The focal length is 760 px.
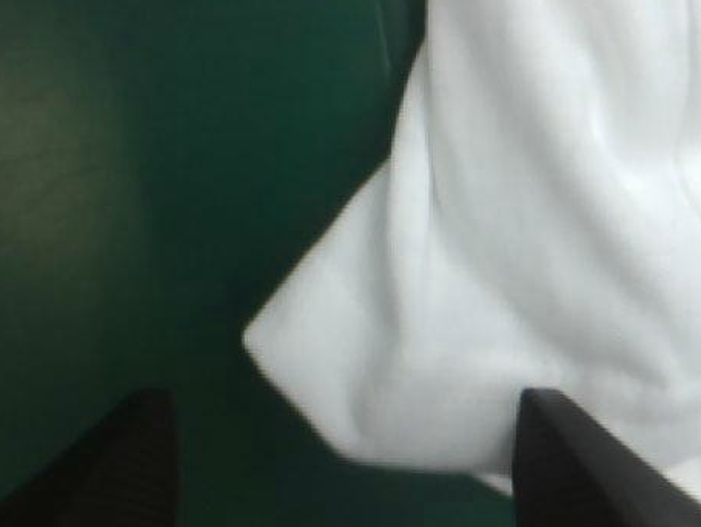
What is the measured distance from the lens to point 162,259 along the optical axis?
14.4cm

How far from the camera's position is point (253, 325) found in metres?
0.137

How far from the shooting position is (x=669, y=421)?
13.4cm

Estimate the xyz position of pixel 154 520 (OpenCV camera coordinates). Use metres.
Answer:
(-0.027, 0.036, 0.108)

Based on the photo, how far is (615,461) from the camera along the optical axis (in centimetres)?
9.4

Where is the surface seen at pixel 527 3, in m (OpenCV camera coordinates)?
(0.027, -0.039, 0.115)

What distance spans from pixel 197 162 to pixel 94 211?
2.2 centimetres

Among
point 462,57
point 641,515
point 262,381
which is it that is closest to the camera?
point 641,515

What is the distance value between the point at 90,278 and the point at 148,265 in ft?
0.038

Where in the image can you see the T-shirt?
[381, 358]

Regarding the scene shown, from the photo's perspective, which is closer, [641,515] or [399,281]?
[641,515]

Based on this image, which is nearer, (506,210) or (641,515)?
(641,515)

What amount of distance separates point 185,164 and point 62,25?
0.100 feet

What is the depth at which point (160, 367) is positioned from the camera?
0.153 m

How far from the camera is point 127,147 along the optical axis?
13.6cm

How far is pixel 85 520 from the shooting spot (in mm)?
83

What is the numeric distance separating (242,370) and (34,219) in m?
0.049

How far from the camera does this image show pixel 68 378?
154 millimetres
